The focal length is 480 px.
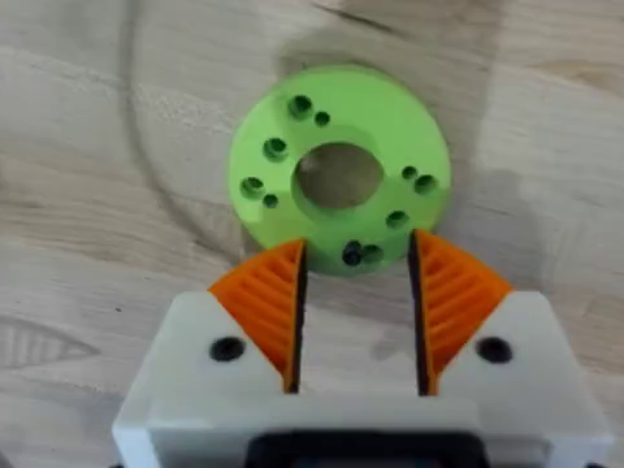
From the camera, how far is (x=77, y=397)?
0.952 feet

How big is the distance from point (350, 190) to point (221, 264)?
7.6 centimetres

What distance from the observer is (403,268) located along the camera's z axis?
23.2cm

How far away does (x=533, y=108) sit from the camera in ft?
0.622

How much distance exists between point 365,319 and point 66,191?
15.5 centimetres

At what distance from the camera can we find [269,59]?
0.188 metres

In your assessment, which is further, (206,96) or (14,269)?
(14,269)

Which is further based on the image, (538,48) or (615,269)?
(615,269)

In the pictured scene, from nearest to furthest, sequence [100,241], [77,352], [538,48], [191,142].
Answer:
[538,48], [191,142], [100,241], [77,352]

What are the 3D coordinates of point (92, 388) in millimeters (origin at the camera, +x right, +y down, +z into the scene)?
(-126, 89, 286)

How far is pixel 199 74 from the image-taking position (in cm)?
19.3

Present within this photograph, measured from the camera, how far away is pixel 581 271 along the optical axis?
22.6 centimetres

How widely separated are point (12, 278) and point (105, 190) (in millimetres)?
76

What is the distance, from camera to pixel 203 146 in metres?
0.208

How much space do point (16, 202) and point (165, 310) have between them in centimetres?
8.4

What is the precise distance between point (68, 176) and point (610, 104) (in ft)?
0.771

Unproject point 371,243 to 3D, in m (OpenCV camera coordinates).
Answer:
(0.026, 0.004, 0.204)

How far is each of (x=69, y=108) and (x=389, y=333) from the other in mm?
183

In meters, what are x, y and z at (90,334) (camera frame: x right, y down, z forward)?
(-0.118, 0.054, 0.265)

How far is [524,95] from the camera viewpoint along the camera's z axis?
0.615 feet

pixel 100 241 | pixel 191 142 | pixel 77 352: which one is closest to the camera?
pixel 191 142

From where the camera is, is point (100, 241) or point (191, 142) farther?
point (100, 241)

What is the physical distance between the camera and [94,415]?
0.975ft
